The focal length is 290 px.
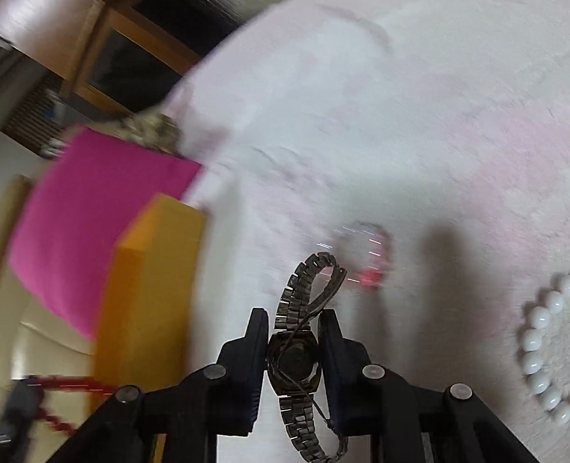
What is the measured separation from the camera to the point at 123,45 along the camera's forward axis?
636 millimetres

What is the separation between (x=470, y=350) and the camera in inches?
4.12

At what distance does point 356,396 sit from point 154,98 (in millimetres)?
1035

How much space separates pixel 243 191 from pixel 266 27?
343 mm

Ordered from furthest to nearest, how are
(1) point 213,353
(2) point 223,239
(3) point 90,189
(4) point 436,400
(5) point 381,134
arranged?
(3) point 90,189 > (2) point 223,239 > (1) point 213,353 > (5) point 381,134 > (4) point 436,400

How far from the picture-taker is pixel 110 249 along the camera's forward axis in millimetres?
417

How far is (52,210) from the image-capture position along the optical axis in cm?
42.1

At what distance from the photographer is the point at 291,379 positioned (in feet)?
0.336

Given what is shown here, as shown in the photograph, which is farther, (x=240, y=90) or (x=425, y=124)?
(x=240, y=90)

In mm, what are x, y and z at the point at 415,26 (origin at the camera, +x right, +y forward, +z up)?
(142, 236, 228)

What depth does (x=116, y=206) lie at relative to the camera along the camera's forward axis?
0.434 metres

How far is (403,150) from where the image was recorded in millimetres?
179

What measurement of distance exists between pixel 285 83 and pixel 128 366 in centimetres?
40.8

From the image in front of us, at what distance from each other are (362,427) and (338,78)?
0.319 m

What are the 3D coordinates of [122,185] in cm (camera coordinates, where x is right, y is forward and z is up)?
(-28.6, 44.7, 8.3)

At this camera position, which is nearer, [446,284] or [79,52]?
[446,284]

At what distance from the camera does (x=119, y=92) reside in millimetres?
808

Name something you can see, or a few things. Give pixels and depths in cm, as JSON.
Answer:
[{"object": "orange box", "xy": [148, 281], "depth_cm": 25.1}, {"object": "watch", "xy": [296, 361], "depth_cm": 10.7}]
